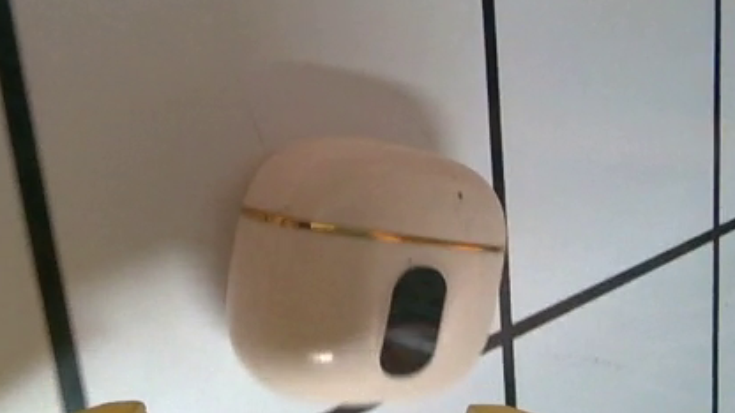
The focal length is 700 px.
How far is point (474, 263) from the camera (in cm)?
12.2
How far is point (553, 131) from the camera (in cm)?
16.8
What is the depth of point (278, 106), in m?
0.124
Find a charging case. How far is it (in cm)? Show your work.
Location: (366, 269)
Edge pixels: (348, 405), (381, 142)
Apparent size = √((381 - 348)² + (405 - 142)²) = 265 px
Physical size ≈ 4.4 cm
Distance from the camera = focal length × physical size / apparent size = 700 × 4.4 / 265 = 11.6 cm
